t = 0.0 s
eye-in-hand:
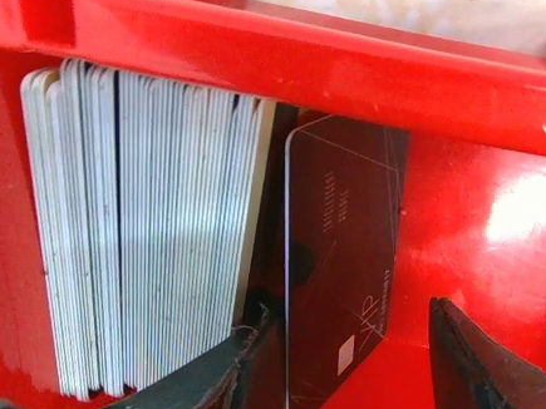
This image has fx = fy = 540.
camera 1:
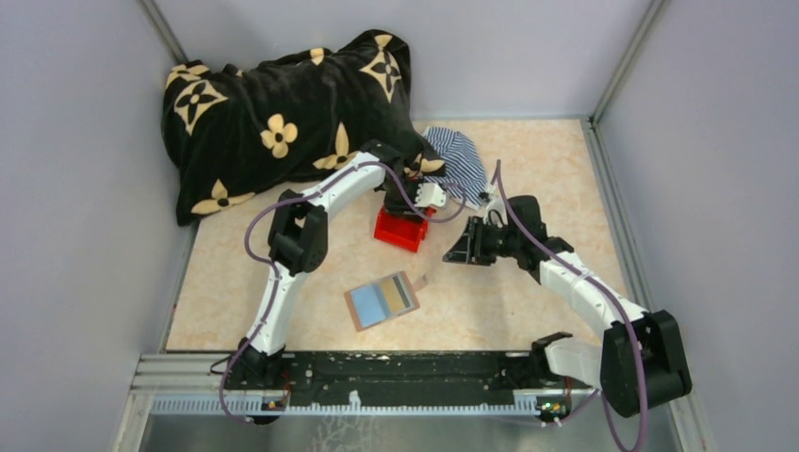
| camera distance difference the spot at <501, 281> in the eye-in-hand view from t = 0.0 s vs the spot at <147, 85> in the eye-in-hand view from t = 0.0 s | 55 mm |
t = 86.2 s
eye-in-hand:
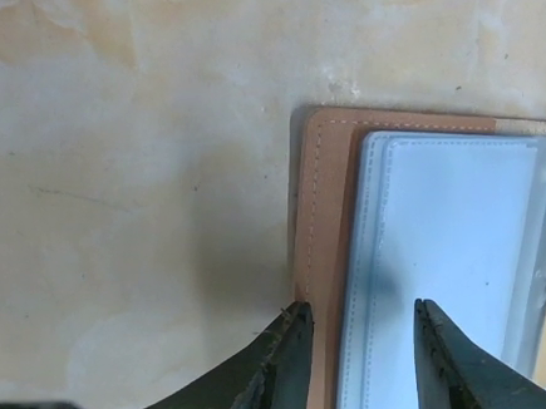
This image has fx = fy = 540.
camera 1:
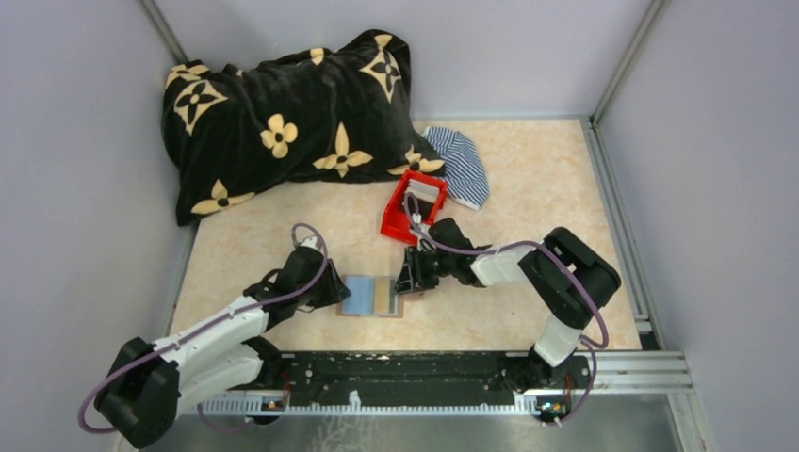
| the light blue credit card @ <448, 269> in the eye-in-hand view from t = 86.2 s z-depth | 157 mm |
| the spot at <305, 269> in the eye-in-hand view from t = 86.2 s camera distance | 149 mm |
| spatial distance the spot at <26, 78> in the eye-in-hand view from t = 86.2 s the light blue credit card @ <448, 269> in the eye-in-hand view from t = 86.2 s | 118 mm |
